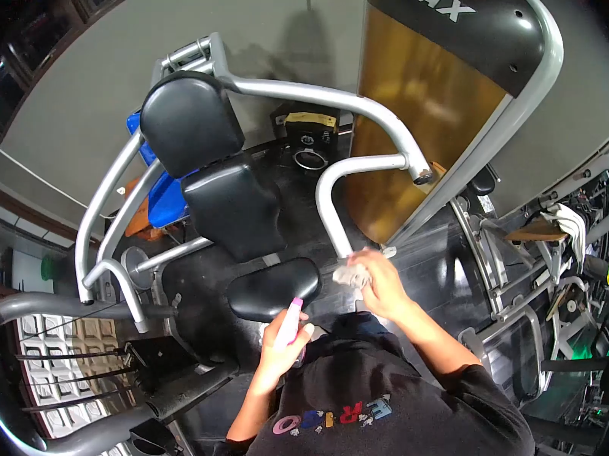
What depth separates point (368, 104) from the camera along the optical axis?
48.2cm

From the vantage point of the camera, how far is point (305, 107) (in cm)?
123.5

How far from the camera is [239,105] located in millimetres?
1204

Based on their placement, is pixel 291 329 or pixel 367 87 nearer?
pixel 291 329

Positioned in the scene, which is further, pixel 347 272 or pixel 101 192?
pixel 101 192

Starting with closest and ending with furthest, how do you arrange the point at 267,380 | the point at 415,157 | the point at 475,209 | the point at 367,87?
1. the point at 267,380
2. the point at 415,157
3. the point at 367,87
4. the point at 475,209

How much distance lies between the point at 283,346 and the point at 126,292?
39.9 cm

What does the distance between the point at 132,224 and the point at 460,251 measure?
2284mm

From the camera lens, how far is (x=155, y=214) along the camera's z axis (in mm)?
1090

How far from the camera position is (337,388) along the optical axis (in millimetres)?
272

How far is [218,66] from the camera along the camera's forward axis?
56.9 centimetres

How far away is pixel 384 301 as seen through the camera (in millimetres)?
349

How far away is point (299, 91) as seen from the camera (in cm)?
51.0

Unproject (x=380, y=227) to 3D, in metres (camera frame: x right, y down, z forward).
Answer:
(0.442, -0.003, 1.319)

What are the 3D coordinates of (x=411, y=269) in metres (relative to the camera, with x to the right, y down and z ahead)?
(0.685, 0.259, 1.366)

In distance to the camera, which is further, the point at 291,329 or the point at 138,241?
the point at 138,241

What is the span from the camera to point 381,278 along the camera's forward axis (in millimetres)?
346

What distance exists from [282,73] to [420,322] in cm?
134.8

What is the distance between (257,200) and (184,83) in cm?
43.2

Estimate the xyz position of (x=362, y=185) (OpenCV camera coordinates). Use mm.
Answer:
(261, -194, 1034)

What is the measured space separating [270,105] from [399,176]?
888 mm

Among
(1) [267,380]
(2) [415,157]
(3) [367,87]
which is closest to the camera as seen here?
(1) [267,380]

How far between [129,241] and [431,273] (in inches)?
84.12
